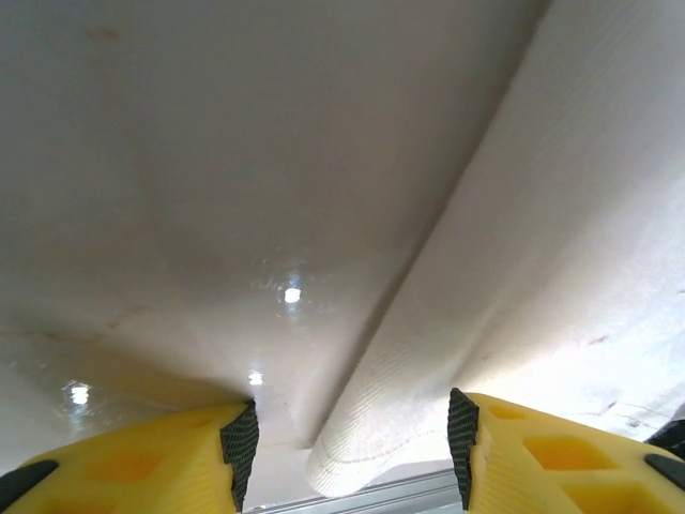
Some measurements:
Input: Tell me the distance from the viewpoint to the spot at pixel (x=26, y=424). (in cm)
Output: about 7.2 cm
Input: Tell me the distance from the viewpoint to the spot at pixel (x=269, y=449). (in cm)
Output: about 11.1 cm
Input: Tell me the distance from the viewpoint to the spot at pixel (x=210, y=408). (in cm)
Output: about 8.3 cm
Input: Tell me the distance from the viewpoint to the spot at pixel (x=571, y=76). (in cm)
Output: about 5.3 cm
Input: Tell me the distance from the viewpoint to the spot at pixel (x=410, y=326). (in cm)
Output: about 8.5 cm
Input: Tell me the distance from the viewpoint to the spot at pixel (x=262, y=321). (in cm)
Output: about 7.0 cm
